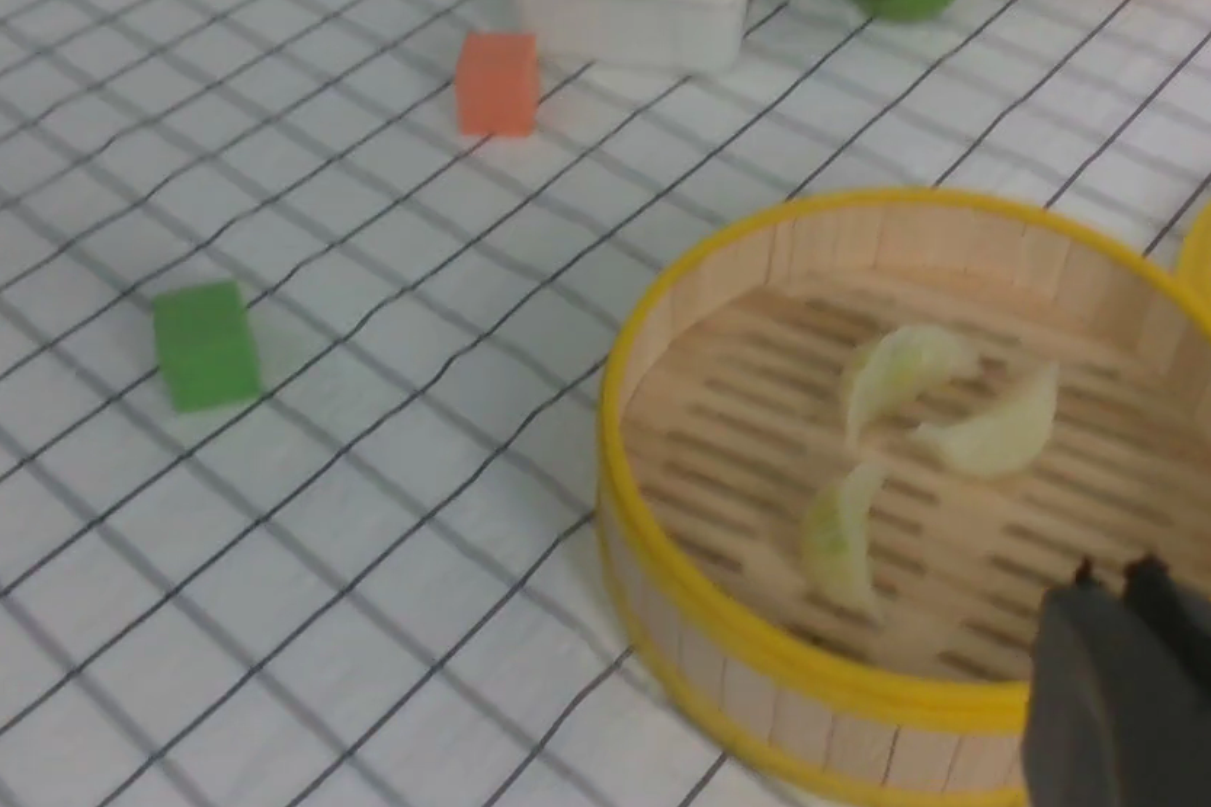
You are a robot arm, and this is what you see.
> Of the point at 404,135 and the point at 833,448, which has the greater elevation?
point at 833,448
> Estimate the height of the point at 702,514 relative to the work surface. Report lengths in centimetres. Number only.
2.4
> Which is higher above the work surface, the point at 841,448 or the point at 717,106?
point at 841,448
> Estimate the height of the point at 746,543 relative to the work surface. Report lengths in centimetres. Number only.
2.4
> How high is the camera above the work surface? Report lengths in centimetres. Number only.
39.5
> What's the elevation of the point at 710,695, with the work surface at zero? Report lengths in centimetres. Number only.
2.0
